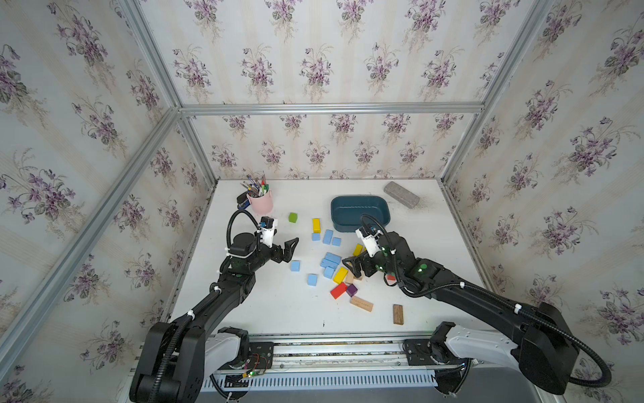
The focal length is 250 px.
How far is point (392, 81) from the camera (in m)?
0.924
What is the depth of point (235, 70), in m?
0.870
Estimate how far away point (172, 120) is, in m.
0.876
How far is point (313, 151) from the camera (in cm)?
115.4
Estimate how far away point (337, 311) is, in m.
0.832
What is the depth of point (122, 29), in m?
0.713
